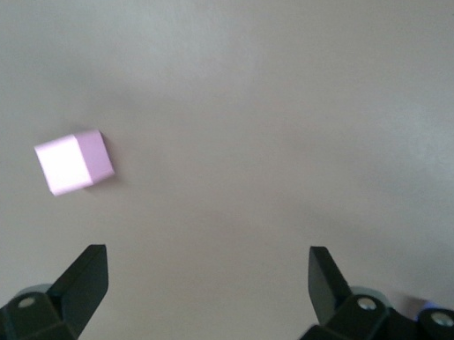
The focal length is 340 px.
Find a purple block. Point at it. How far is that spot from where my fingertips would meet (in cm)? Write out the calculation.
Where the fingertips would meet: at (207, 265), depth ≈ 16.4 cm
Purple block: at (74, 159), depth ≈ 42.7 cm
Forward = object depth - fingertip depth = 42.7 - 16.4 = 26.3 cm
Right of the fingertips ≈ -18.4 cm
Down from the fingertips ≈ -3.3 cm
Total distance = √(forward² + right² + down²) = √(26.3² + (-18.4)² + (-3.3)²) = 32.3 cm
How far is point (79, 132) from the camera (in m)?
0.485
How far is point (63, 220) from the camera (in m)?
0.508
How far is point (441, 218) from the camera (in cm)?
42.8
